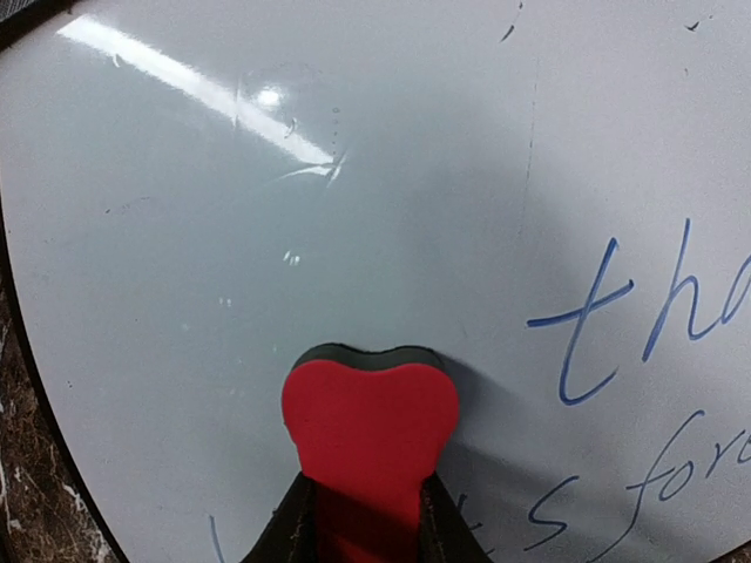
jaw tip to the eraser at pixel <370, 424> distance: 0.9 in
